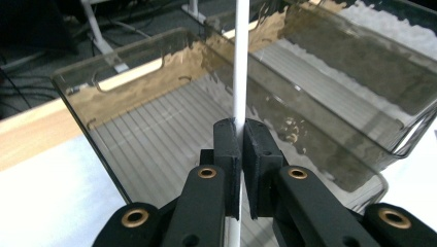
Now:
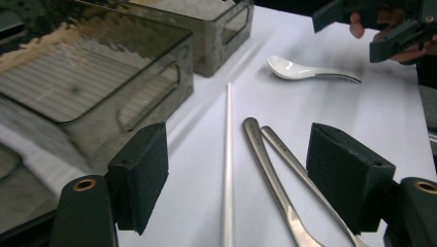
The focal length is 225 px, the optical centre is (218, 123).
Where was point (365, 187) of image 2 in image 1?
on the gripper
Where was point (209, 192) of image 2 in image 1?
out of view
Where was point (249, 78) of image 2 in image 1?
out of view
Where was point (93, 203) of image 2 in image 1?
on the gripper
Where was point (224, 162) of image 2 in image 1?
out of view
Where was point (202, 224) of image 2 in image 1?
out of view
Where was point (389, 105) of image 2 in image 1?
out of view
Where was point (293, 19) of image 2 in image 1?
out of view
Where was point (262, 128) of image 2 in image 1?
out of view
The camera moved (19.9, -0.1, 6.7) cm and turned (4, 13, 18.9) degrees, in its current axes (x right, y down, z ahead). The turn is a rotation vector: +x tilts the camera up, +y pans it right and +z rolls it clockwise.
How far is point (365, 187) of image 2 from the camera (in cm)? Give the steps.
In image 1: it moves with the camera, so can't triangulate
Depth: about 6.8 cm
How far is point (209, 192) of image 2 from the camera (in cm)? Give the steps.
In image 1: out of view, so can't triangulate
Depth: about 19.3 cm
